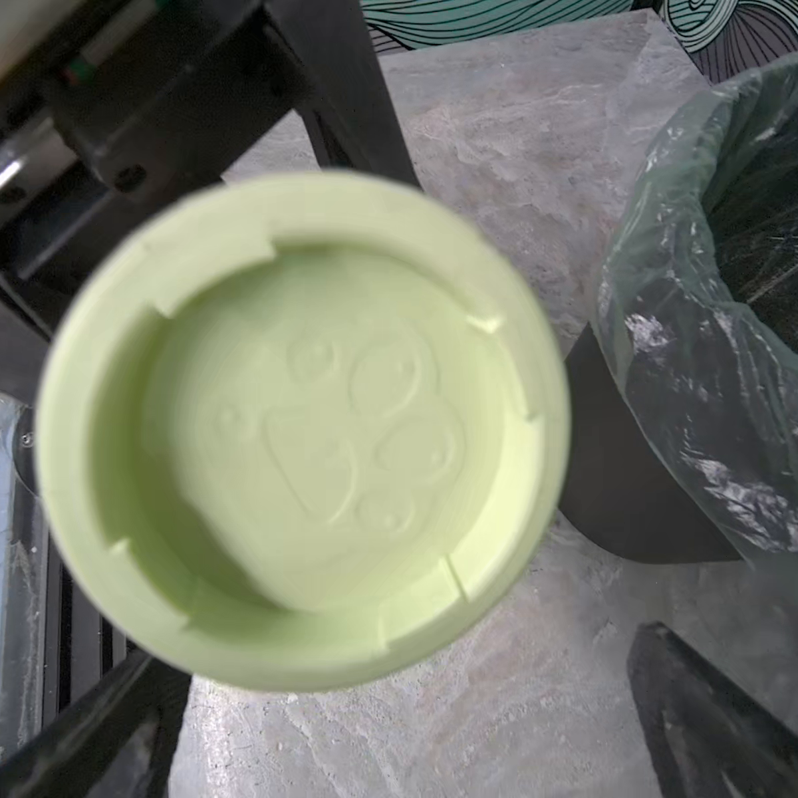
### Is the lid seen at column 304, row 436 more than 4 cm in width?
Yep.

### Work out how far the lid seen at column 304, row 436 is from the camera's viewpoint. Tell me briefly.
I'd estimate 7.2 cm.

